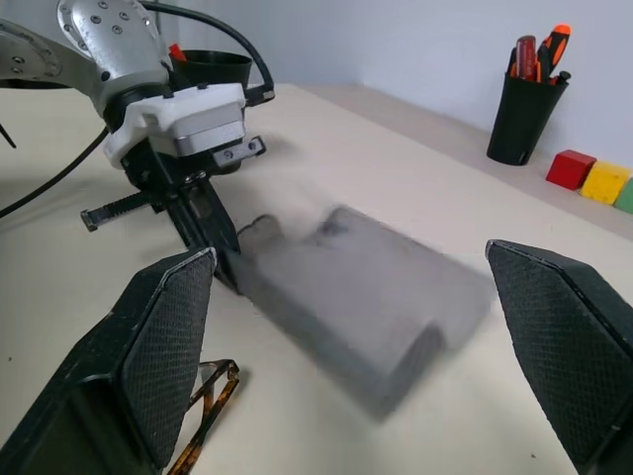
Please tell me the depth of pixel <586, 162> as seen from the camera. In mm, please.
I'd estimate 500 millimetres.

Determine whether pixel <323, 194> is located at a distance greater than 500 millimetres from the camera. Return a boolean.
false

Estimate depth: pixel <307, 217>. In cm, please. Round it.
Its depth is about 36 centimetres.

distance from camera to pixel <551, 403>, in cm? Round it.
Estimated at 7 centimetres.

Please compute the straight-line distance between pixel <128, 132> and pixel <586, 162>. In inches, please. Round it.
That's roughly 21 inches.

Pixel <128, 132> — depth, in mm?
Somewhere near 218 millimetres.

